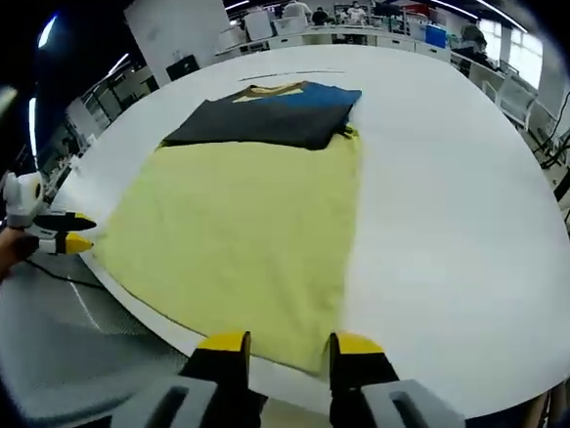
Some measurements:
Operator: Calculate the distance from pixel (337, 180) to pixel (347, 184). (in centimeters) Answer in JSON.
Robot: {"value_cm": 1.0}
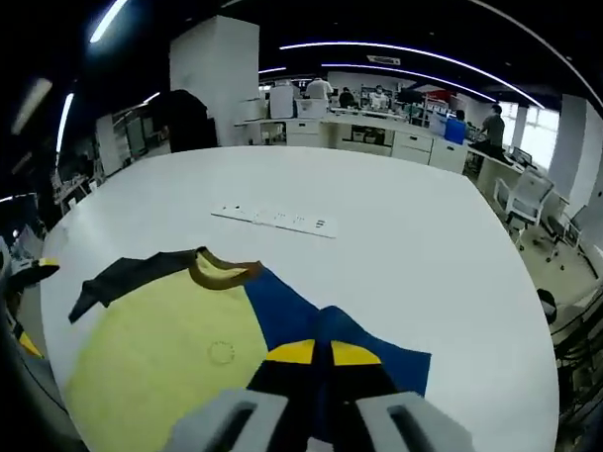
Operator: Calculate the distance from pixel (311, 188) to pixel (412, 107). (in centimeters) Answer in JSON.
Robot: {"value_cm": 568.4}
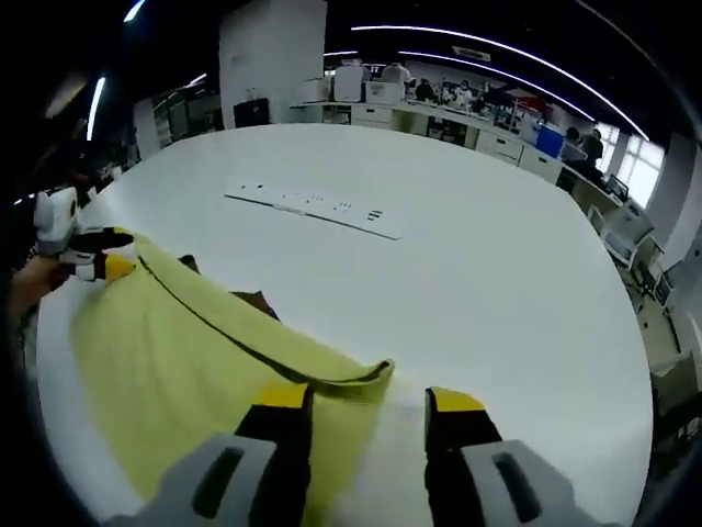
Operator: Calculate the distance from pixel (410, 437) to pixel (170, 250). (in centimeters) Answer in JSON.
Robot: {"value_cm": 32.5}
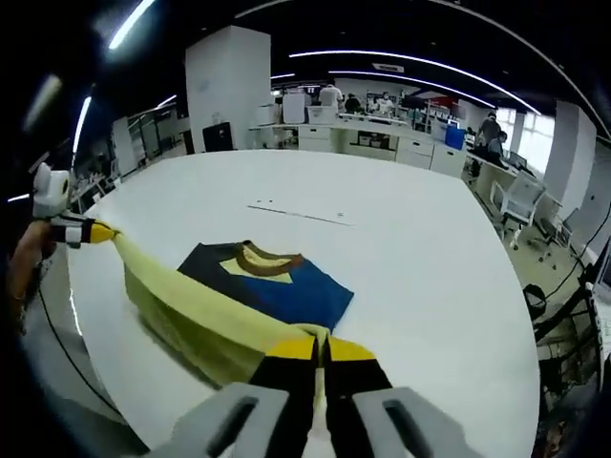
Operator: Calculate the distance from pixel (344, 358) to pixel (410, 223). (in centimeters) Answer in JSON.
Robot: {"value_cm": 45.1}
